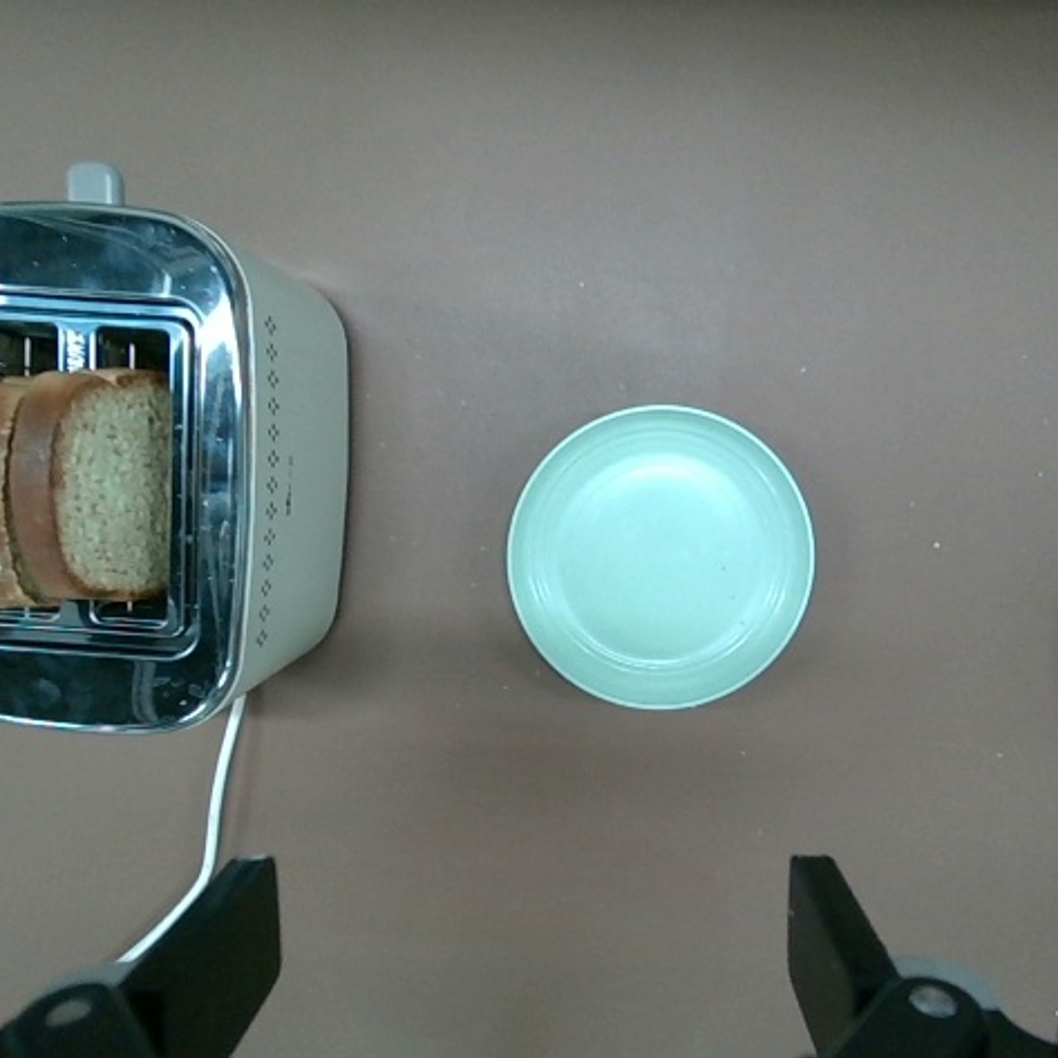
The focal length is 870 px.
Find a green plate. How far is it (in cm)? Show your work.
Position in the image: (660, 535)
Opposite edges: (508, 556), (813, 556)
Apparent size = 813 - 508 = 305 px
True size ≈ 19.8 cm
Distance = focal length · true size / apparent size = 870 · 19.8 / 305 = 56.5 cm
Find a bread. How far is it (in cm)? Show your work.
Position in the image: (88, 468)
Opposite edges: (87, 597), (90, 372)
Apparent size = √((90 - 87)² + (597 - 372)²) = 225 px
True size ≈ 10.1 cm
Distance = focal length · true size / apparent size = 870 · 10.1 / 225 = 39.1 cm
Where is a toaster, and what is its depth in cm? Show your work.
Position in the image: (88, 280)
Opposite edges: (134, 206), (134, 730)
Apparent size = 730 - 206 = 524 px
True size ≈ 24.4 cm
Distance = focal length · true size / apparent size = 870 · 24.4 / 524 = 40.5 cm
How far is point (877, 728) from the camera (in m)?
0.598
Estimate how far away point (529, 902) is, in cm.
61.4
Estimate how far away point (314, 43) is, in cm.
55.4
